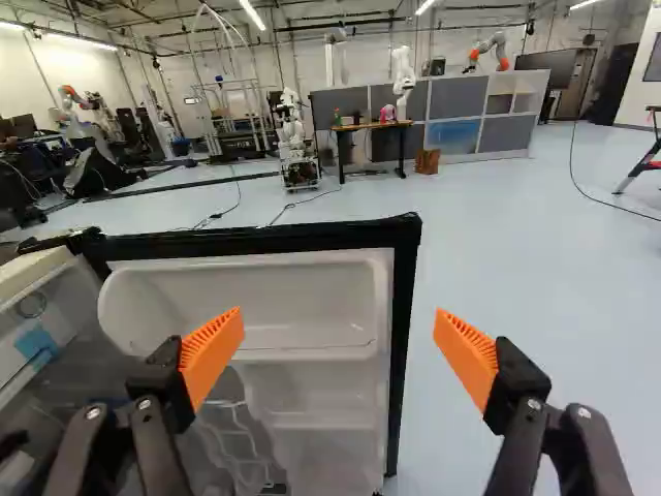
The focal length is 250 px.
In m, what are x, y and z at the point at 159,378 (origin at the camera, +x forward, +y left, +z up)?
(0.107, 0.080, -0.052)

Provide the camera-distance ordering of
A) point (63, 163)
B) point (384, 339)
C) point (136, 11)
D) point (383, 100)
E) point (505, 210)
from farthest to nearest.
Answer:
point (136, 11) → point (63, 163) → point (383, 100) → point (505, 210) → point (384, 339)

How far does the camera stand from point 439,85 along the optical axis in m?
3.396

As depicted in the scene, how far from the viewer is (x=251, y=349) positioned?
0.367 meters

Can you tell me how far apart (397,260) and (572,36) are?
416.26 inches

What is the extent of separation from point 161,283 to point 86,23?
30.200 feet

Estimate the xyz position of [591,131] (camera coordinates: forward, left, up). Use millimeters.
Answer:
(5670, -5949, 3035)

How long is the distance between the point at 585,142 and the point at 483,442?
21.620ft

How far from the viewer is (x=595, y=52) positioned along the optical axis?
6.360 metres

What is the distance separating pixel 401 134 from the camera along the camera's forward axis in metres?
3.462

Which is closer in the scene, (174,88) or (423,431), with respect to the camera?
(423,431)

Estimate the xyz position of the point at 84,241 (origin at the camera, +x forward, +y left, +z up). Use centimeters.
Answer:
(32.6, 34.9, 2.4)

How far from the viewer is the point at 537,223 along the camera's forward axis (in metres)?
2.058

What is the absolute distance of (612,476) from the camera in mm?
75

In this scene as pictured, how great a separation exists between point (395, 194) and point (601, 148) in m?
4.274

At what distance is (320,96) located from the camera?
10.614 feet

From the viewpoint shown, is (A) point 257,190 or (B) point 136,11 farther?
(B) point 136,11

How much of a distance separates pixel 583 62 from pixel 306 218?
374.17 inches

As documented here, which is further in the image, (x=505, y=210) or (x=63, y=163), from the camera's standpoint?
(x=63, y=163)

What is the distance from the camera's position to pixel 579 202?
2354 millimetres

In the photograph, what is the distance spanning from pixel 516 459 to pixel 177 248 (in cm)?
37.2

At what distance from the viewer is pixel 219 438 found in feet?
1.585

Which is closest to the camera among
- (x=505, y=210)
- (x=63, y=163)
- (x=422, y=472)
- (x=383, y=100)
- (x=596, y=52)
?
(x=422, y=472)
